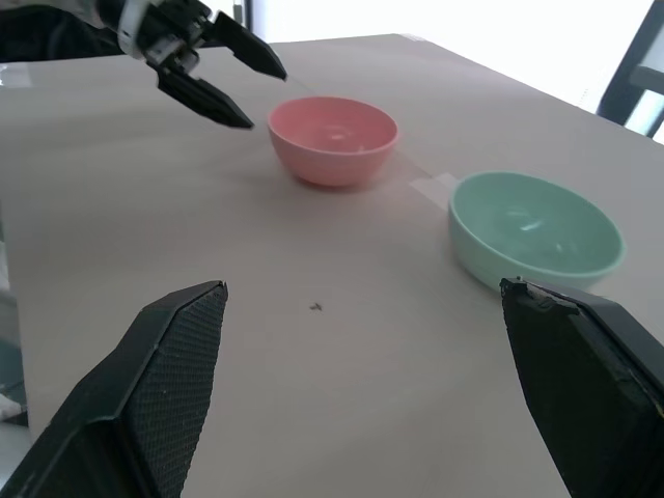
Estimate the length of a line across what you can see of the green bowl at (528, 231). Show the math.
True size ≈ 12.8 cm
Endpoints: (449, 231), (618, 231)
Size in the image = 618 − 449 = 169 px
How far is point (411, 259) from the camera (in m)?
0.35
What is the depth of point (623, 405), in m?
0.06
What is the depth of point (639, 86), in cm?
81.8
